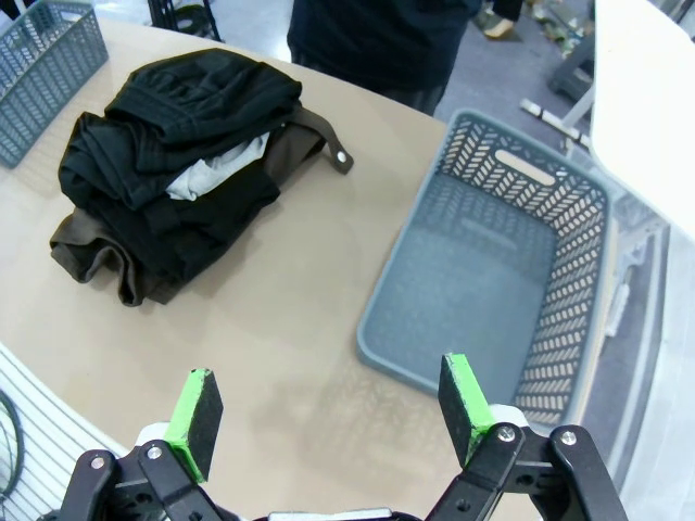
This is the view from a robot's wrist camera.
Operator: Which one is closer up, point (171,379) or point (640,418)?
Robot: point (171,379)
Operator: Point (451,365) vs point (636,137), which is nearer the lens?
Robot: point (451,365)
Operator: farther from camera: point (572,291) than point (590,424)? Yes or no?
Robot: No.
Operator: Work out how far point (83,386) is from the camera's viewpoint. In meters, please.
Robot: 0.396
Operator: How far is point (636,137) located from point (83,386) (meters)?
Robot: 1.051
